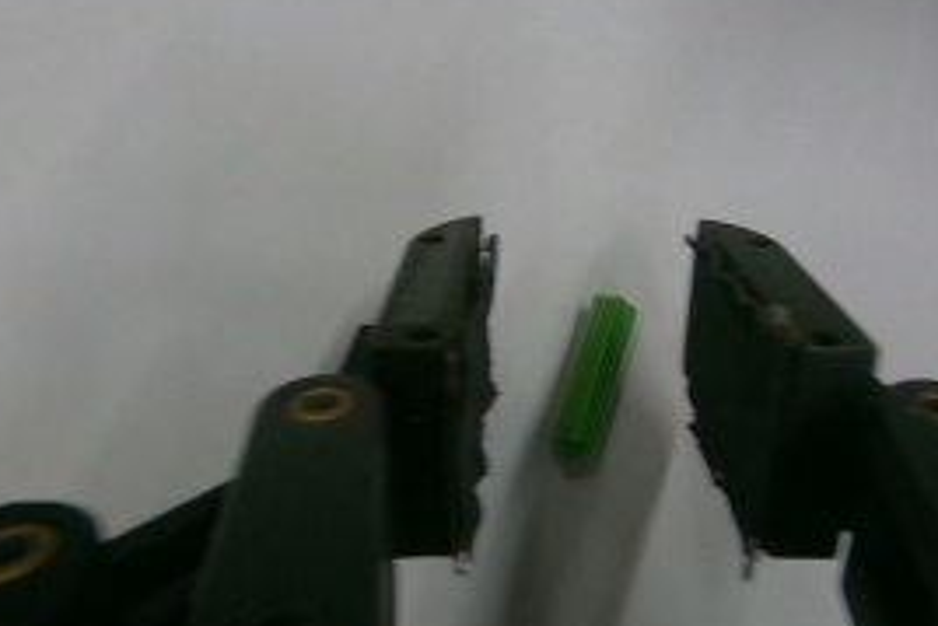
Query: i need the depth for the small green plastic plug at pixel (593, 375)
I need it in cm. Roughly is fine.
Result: Close to 11 cm.
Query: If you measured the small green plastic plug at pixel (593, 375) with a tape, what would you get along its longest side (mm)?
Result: Approximately 26 mm.
